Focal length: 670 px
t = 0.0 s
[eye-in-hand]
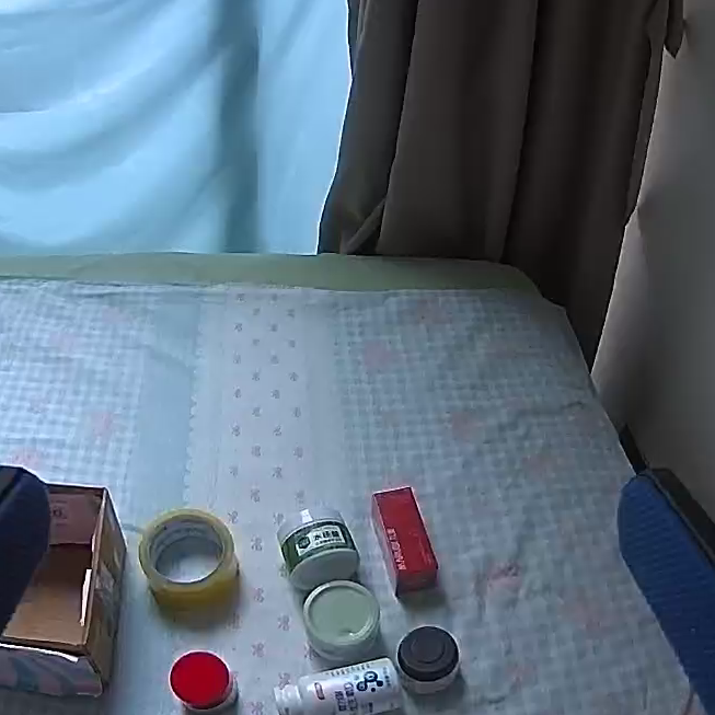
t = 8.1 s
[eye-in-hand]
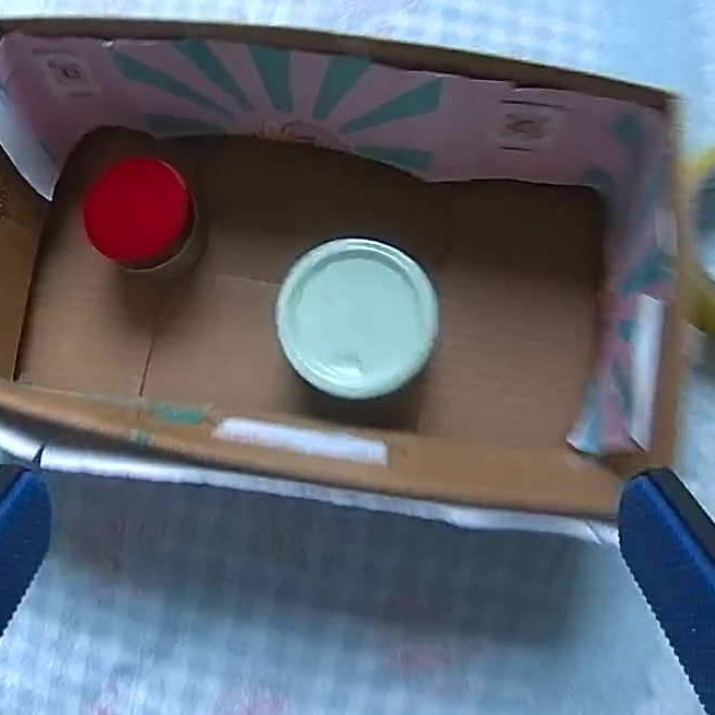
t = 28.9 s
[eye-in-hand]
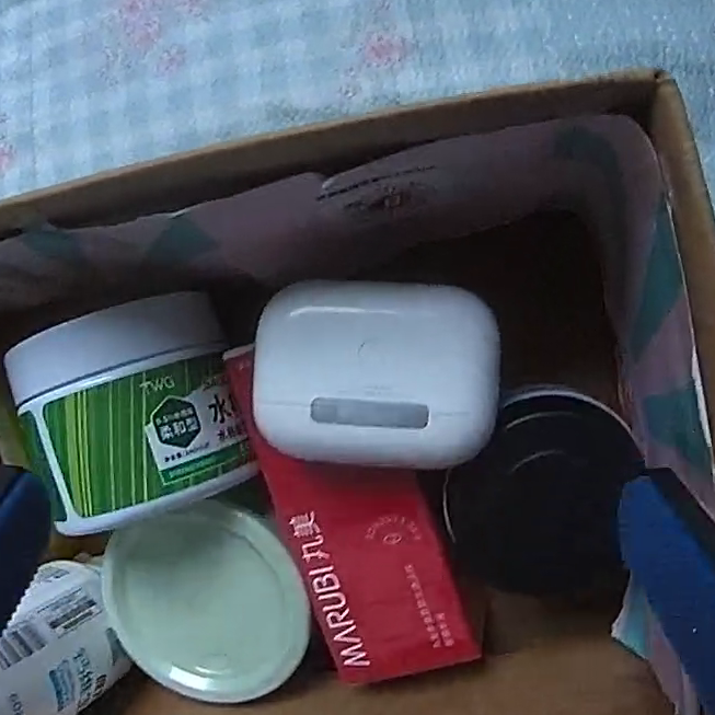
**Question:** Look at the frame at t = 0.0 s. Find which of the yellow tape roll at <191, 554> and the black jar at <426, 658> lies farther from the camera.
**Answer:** The yellow tape roll.

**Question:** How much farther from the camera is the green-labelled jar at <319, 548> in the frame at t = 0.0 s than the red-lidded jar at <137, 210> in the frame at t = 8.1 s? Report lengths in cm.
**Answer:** 28.6 centimeters.

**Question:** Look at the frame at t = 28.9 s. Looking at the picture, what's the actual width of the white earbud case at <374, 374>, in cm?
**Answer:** Approx. 5.7 centimeters.

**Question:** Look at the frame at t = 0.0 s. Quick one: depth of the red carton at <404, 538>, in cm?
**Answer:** Approx. 62.5 centimeters.

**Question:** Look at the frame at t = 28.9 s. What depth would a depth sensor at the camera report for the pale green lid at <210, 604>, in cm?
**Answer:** Approx. 18.2 centimeters.

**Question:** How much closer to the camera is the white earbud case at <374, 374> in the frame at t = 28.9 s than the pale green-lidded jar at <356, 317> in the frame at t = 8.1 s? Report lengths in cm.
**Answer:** 14.3 centimeters.

